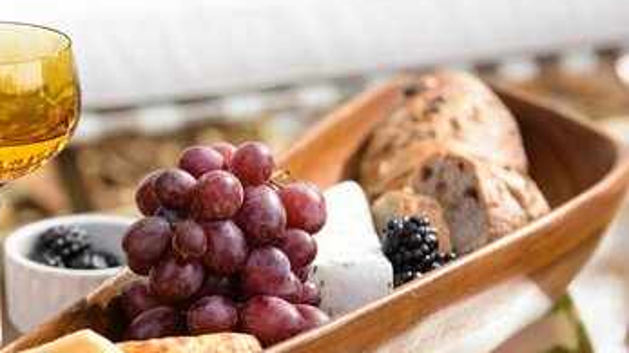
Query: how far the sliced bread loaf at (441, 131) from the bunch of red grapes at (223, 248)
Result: I'd say 9.9 inches.
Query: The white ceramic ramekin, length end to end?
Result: Best guess, 3.0 inches.
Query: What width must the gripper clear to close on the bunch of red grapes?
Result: That'd be about 3.6 inches.
